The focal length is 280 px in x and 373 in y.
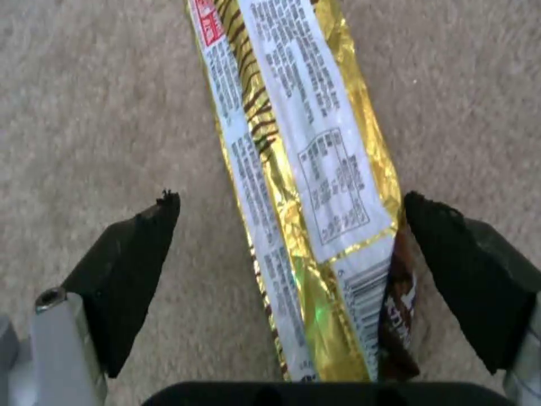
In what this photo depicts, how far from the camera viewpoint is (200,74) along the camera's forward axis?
5.92 inches

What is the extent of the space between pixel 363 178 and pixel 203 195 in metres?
0.076

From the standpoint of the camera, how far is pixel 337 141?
12.0 cm

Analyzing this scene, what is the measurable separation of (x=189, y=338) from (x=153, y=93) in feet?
0.327

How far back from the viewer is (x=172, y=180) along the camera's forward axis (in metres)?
0.141

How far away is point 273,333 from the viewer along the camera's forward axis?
4.72 inches

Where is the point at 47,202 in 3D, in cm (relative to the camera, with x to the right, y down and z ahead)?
(-12.1, 0.0, 15.0)

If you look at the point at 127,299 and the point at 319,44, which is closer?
the point at 127,299

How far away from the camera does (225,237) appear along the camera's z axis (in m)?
0.133

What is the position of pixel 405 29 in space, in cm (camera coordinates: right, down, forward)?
(6.7, -6.4, 13.5)

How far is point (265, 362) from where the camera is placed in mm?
122

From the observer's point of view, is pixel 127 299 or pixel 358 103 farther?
pixel 358 103

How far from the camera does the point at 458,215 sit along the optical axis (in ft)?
0.311

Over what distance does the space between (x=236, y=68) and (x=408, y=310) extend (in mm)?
116

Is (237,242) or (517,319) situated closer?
(517,319)

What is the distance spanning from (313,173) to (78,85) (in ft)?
0.469

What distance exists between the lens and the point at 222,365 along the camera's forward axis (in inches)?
4.84
